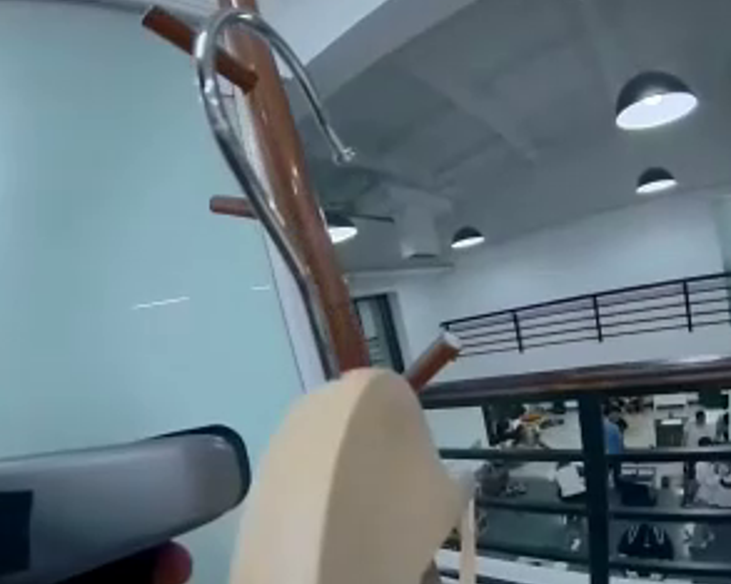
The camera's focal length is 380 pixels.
What's the distance to point (66, 200) from the camera position? Roughly is fine. Reply in plain English.

I'd say 0.80 metres.

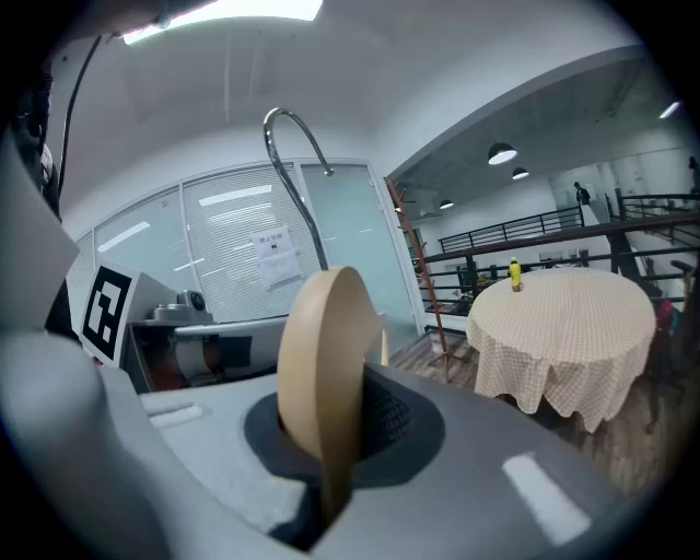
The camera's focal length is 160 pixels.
What's the distance to the wood-plank floor seen at (415, 351) from the camera position? Roughly is fine. Reply in plain English.

I'd say 1.92 metres.

